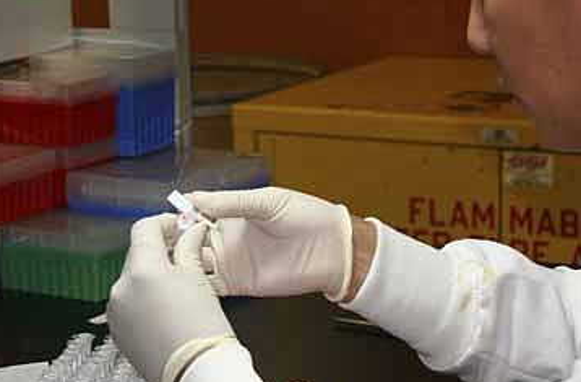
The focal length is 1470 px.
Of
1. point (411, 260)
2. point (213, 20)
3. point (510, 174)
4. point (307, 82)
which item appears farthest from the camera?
point (213, 20)

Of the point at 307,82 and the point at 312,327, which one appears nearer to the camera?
the point at 312,327

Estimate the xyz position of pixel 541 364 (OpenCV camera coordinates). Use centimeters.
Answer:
(24, 17, 143)

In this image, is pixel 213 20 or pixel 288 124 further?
pixel 213 20

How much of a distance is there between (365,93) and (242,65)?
2.44 feet

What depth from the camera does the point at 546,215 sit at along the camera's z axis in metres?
2.66

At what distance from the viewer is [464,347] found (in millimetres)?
1425

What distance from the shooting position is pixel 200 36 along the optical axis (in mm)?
3753

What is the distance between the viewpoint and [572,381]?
92 centimetres

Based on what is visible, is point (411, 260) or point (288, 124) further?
point (288, 124)

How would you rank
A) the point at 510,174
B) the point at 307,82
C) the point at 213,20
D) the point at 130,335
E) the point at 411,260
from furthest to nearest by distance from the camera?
the point at 213,20, the point at 307,82, the point at 510,174, the point at 411,260, the point at 130,335

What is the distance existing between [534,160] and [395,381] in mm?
1221

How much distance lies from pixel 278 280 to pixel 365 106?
54.1 inches

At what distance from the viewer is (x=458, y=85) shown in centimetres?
301

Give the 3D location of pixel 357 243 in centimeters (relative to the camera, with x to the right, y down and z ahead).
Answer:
(7, 5, 145)

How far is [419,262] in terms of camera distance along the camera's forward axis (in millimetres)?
1436

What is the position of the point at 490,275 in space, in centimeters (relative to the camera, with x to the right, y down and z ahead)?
(20, 8, 146)

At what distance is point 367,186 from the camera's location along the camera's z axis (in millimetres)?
2795

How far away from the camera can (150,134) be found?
198 cm

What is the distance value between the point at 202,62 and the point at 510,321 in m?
2.26

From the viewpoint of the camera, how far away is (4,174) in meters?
1.80

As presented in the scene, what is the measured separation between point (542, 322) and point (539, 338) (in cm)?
2

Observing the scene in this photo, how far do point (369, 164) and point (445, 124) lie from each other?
0.18 metres
